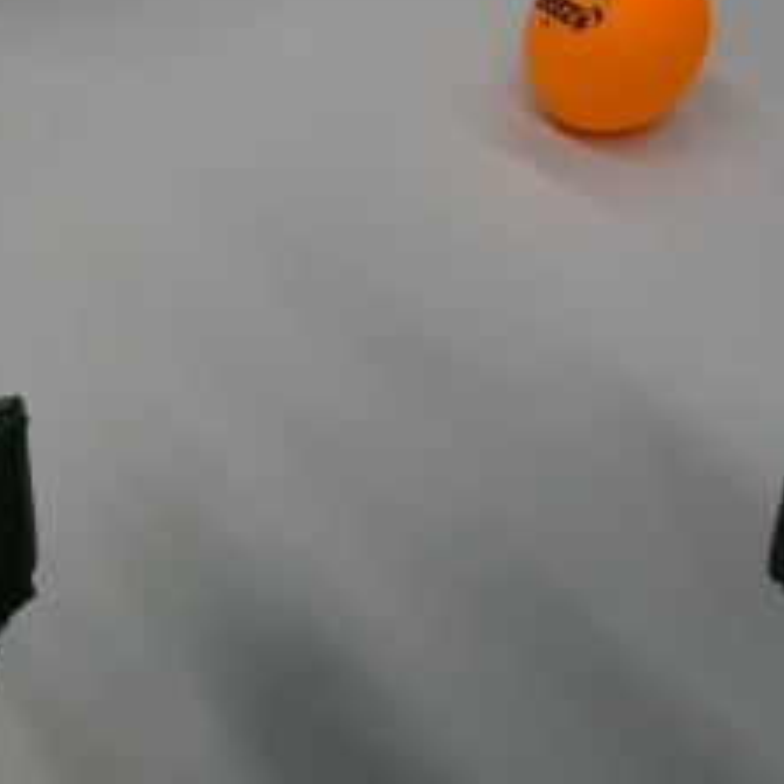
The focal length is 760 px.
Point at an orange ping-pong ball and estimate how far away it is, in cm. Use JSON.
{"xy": [617, 40], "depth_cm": 15.6}
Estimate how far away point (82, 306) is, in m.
0.166
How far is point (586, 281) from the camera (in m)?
0.158
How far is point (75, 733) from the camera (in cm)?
12.0
